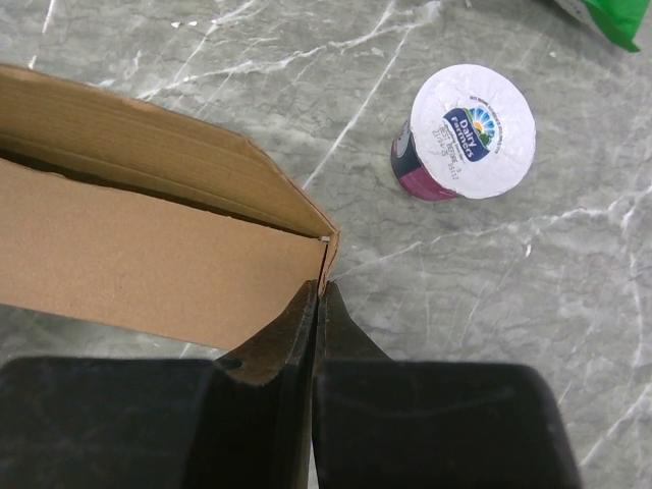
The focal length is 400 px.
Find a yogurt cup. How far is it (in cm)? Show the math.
Pixel: (465, 143)
Endpoints: (399, 132), (535, 132)
Span in the image = 535 - 399 = 136 px
Physical span ≈ 7.4 cm
Depth = focal length · physical span / span in the image = 400 · 7.4 / 136 = 21.8 cm
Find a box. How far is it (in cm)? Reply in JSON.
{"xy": [150, 221], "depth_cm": 15.3}
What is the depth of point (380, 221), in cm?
26.6
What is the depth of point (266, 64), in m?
0.26
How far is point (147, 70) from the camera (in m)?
0.24
